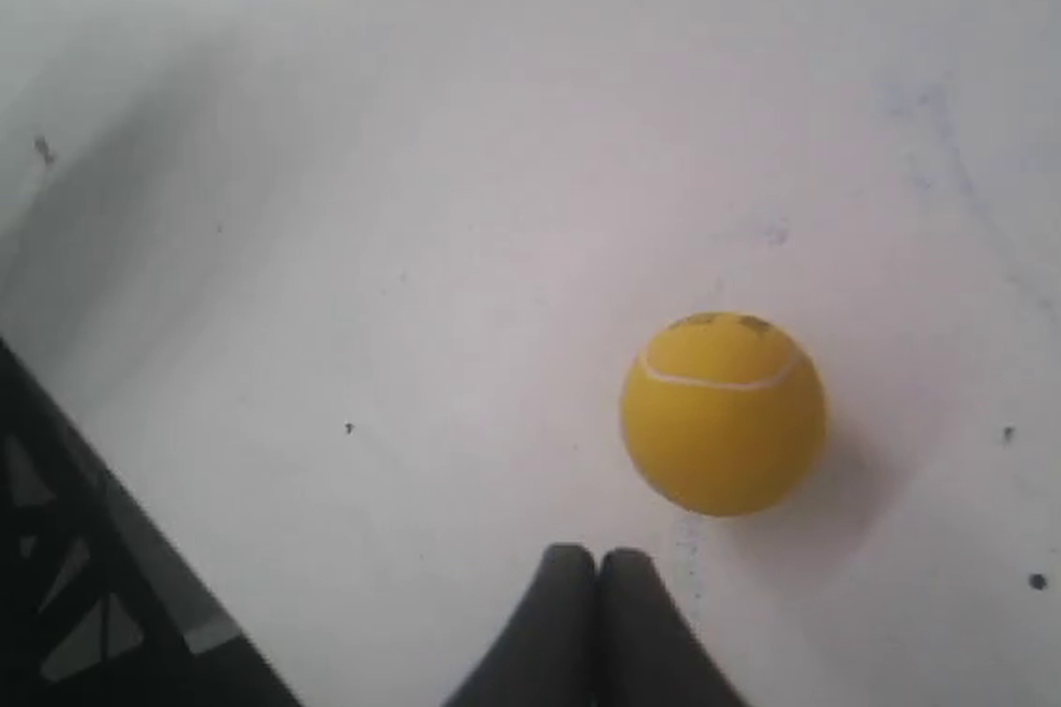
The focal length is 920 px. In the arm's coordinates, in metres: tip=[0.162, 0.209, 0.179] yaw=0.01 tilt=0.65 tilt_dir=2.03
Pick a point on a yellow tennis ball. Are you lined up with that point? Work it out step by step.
Yellow tennis ball: at (722, 404)
Going straight down, the gripper lands at: (763, 603)
Error right in the picture ≈ -0.001 m
Error up in the picture ≈ 0.050 m
Picture right, in the arm's axes = (cos(yaw), sin(yaw)) = (cos(0.01), sin(0.01)) = (1.000, 0.010)
Picture up, in the arm's axes = (-sin(yaw), cos(yaw)) = (-0.010, 1.000)
Move = error right · picture right + error up · picture up = -0.001 · (1.000, 0.010) + 0.050 · (-0.010, 1.000) = (-0.002, 0.050) m
Target = tip + move = (0.162, 0.209) + (-0.002, 0.050) = (0.160, 0.259) m
Distance to move = √((-0.002)² + 0.050²) = 0.050 m
Lined up (within 0.02 m)? 0.050 ≥ 0.02, so no
